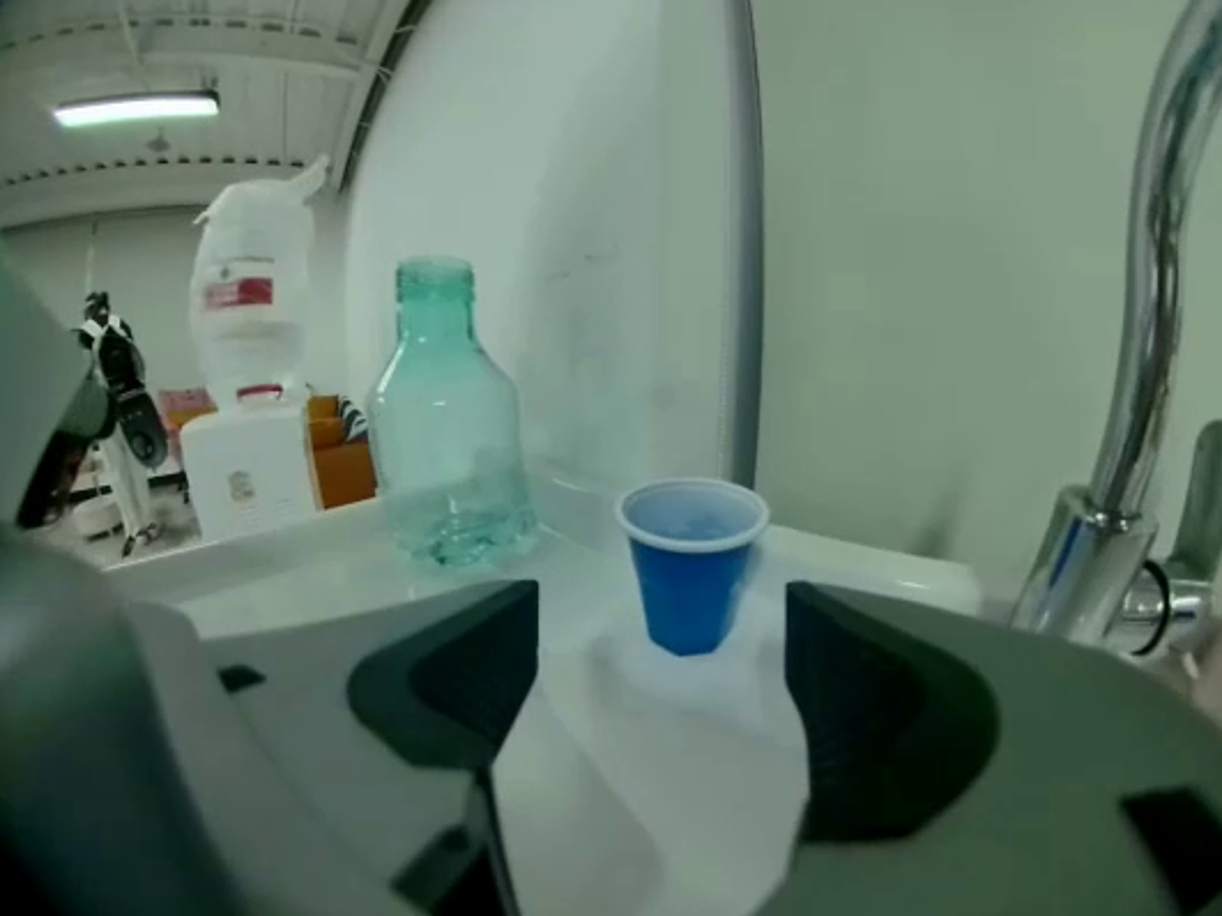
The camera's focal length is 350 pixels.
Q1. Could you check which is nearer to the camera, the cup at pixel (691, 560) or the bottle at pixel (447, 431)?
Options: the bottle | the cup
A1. the cup

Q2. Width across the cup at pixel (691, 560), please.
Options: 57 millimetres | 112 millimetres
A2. 57 millimetres

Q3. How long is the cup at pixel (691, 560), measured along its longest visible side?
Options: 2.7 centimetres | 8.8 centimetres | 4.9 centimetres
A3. 8.8 centimetres

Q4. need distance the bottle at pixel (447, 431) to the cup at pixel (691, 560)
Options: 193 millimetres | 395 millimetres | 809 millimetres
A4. 193 millimetres

